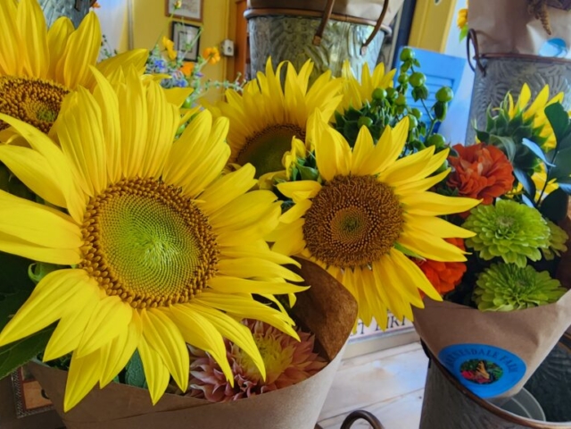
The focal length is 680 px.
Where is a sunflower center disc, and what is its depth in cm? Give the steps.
Pixel: (147, 243)
Edges: (88, 207), (208, 279)
Size in pixels = √((208 − 88)² + (279 − 207)²) = 140 px
True size ≈ 8.1 cm
Depth = focal length × true size / size in pixels = 680 × 8.1 / 140 = 39.3 cm
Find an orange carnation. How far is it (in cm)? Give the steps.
Pixel: (480, 172)
Edges: (448, 161), (513, 183)
Size in pixels = √((513 − 448)² + (183 − 161)²) = 69 px
True size ≈ 5.3 cm
Depth = focal length × true size / size in pixels = 680 × 5.3 / 69 = 52.2 cm
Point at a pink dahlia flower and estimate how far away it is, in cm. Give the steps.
Pixel: (245, 372)
Edges: (190, 382), (317, 354)
Size in pixels = √((317 − 190)² + (382 − 354)²) = 130 px
True size ≈ 9.2 cm
Depth = focal length × true size / size in pixels = 680 × 9.2 / 130 = 48.1 cm
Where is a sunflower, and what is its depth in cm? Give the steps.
Pixel: (373, 219)
Edges: (321, 133), (421, 307)
Size in pixels = √((421 − 321)² + (307 − 133)²) = 201 px
True size ≈ 14.2 cm
Depth = focal length × true size / size in pixels = 680 × 14.2 / 201 = 48.0 cm
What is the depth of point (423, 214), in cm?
48.4
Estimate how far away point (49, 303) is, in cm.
33.2
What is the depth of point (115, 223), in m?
0.381
